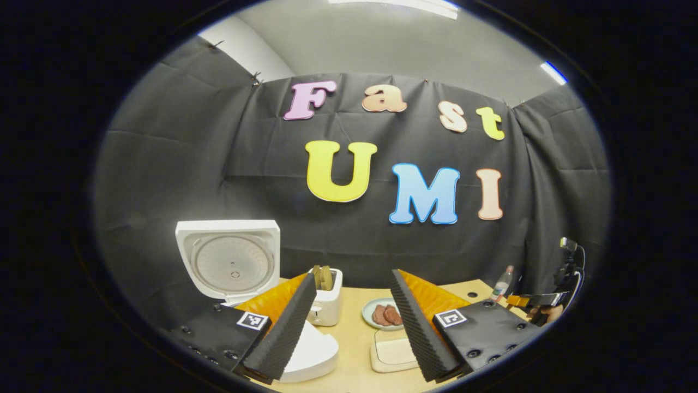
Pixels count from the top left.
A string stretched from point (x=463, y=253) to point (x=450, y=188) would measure 421mm.
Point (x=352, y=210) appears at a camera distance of 833mm.
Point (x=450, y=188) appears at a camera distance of 784mm.
